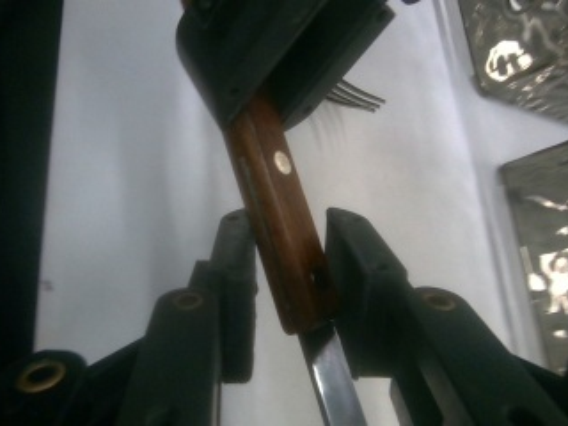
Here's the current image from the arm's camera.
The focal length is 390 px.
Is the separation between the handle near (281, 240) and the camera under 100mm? Yes
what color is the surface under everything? White
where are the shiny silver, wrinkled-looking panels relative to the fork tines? To the right of them
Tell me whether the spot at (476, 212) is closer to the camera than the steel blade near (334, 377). No
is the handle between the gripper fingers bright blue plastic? No, it's brown and looks wooden
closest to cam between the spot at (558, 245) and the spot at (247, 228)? The spot at (247, 228)
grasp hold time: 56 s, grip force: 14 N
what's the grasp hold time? The grasp hold time is 56 s.
